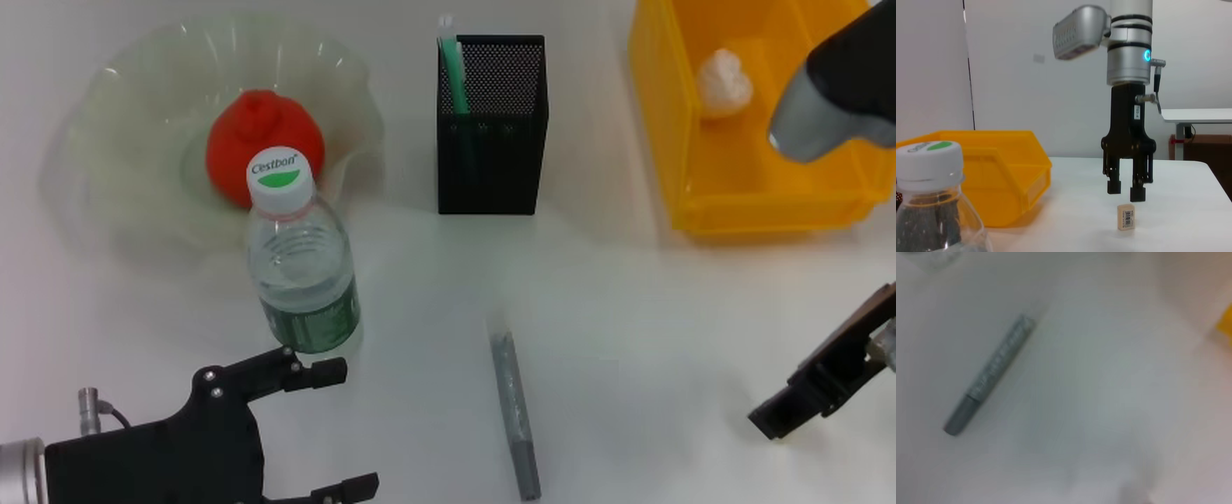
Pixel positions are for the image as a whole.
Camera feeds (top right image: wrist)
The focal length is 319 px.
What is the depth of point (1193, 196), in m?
0.54
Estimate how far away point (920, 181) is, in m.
0.14
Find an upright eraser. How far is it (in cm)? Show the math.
Position in the image: (1125, 216)
Opposite edges: (1125, 204), (1125, 230)
Apparent span = 230 - 204 = 26 px
Actual span: about 3.6 cm
Depth = focal length * actual span / apparent span = 319 * 3.6 / 26 = 44.2 cm
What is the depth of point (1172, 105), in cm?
258.9
